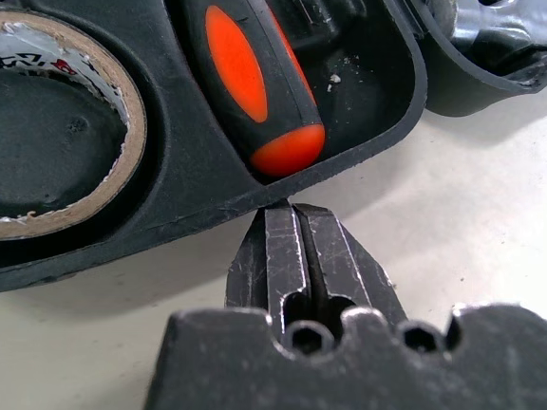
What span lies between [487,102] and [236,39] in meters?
0.097

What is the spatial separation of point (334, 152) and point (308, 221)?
0.126ft

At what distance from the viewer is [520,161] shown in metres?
0.155

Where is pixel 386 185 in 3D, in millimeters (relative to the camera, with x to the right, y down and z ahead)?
(40, -7, 132)

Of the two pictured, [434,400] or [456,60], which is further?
[456,60]

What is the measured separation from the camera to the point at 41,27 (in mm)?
88

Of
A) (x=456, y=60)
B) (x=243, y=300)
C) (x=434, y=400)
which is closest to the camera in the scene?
(x=434, y=400)

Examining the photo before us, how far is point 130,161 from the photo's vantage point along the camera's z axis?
0.087 metres

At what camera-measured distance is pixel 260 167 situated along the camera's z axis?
103mm

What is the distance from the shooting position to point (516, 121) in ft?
0.528

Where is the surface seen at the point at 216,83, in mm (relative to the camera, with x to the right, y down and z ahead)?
(-16, -33, 102)

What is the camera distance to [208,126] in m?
0.097

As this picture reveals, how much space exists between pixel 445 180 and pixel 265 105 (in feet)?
0.260

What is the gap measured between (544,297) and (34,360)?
6.49 inches

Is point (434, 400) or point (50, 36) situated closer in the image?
point (434, 400)

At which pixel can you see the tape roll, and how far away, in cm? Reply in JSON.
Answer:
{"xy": [60, 56], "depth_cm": 9.3}

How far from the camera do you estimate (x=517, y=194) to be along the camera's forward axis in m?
0.149

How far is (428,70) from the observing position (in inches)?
5.28
